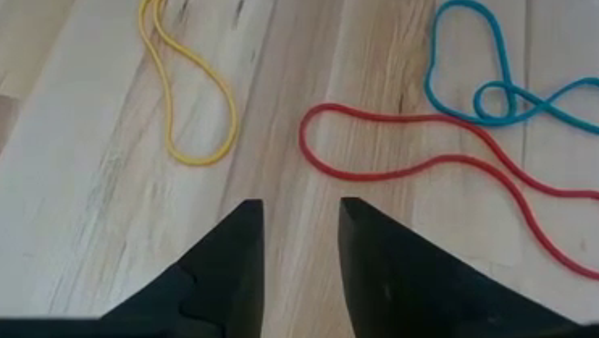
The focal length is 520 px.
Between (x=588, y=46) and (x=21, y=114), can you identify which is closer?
(x=21, y=114)

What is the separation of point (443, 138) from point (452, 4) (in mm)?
75

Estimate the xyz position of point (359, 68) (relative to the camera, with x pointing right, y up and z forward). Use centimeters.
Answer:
(2.7, 4.7, 24.4)

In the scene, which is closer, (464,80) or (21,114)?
(21,114)

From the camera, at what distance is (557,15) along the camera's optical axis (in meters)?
0.263

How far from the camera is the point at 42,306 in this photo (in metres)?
0.196

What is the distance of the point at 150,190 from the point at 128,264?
3.1 cm

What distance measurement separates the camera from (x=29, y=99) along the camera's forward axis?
227mm

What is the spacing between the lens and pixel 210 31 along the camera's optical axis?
247 millimetres

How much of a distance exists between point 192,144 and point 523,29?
0.169 m

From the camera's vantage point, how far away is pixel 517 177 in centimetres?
22.9

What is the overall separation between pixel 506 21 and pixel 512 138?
0.064m

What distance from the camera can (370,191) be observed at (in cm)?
22.3

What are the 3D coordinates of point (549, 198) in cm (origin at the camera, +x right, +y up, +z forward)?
(10.3, -1.1, 22.7)

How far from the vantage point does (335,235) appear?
215 millimetres

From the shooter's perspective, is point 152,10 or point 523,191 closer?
point 523,191

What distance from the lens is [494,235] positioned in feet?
0.719
